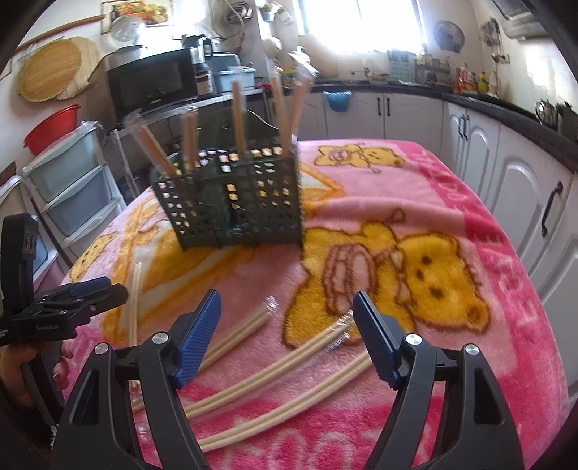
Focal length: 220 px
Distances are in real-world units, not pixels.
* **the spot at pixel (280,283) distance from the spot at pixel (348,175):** 0.269 meters.
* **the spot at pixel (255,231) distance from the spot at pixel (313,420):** 0.206 meters.
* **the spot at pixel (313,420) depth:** 0.113 meters.
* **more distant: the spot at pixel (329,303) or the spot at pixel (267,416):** The spot at pixel (329,303).
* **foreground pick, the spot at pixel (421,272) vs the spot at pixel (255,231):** The spot at pixel (421,272).
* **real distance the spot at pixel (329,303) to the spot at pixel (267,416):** 0.112 meters.
